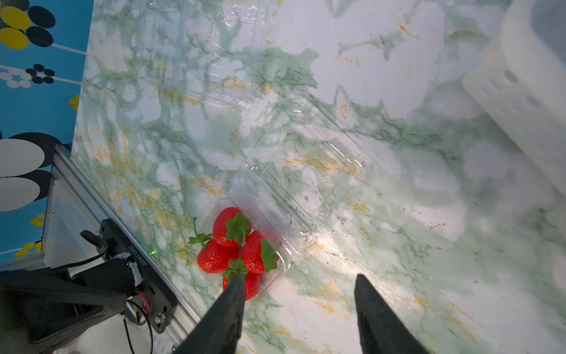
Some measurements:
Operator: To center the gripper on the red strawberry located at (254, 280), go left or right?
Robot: Left.
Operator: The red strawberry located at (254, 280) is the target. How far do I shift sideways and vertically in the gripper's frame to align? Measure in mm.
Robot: Left 43 mm / down 104 mm.
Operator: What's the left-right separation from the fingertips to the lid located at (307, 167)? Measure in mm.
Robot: Right 12 mm.
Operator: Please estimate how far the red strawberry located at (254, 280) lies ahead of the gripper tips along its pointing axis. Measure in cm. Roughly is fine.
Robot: About 8 cm.
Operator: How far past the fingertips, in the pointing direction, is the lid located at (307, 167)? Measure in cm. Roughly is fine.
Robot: About 11 cm.
